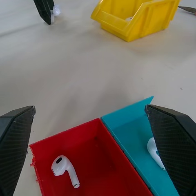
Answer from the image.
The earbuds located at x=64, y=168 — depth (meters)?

0.149 meters

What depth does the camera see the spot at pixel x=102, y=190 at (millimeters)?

150 millimeters

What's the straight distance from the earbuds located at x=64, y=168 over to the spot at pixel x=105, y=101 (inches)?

4.6 inches

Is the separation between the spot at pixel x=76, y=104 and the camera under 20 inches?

yes

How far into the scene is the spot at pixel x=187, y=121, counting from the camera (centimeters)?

7.5 centimeters

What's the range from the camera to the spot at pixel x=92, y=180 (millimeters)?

156 millimeters

